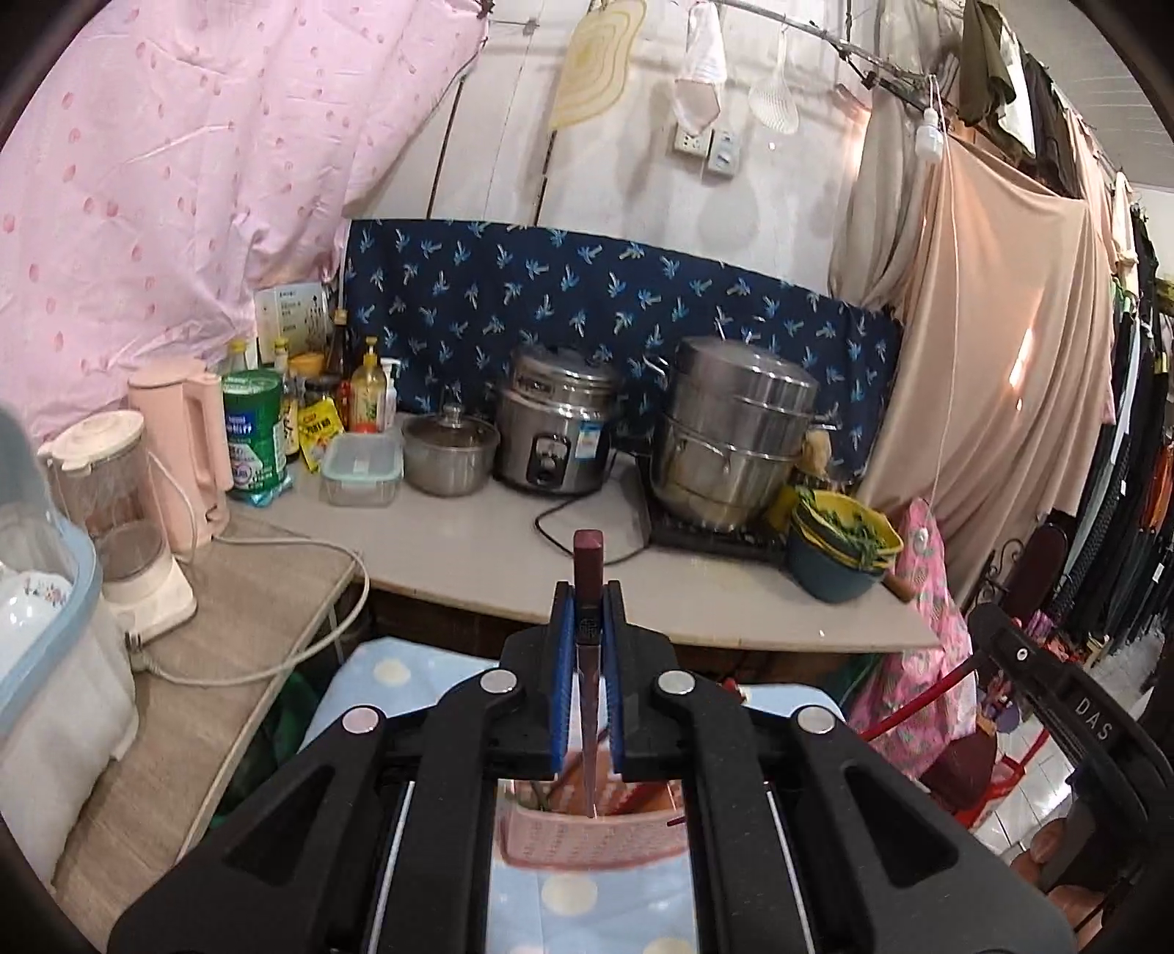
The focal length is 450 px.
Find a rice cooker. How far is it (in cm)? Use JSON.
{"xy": [556, 398], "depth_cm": 80.4}
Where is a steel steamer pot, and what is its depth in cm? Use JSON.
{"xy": [739, 409], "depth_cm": 70.7}
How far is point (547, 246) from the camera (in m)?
0.931
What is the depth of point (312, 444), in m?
0.795
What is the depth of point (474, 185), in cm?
95.7
